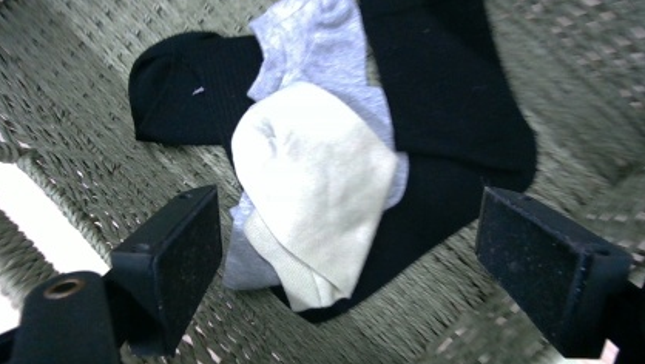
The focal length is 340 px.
Between the spot at (341,303) and the spot at (491,324), the object deeper in the scene is the spot at (341,303).
The range from the camera to the cream sock near (309,175) is 0.171 m.
Along the camera's viewing axis, the spot at (352,196) is 0.180 m out.
A string stretched from the cream sock near (309,175) to the spot at (488,155) would measure 0.107 m.
The picture puts the spot at (488,155) at a depth of 0.196 m.
Along the camera's viewing axis, the spot at (20,185) is 0.148 m out.
The range from the camera to the spot at (290,290) is 0.191 m.
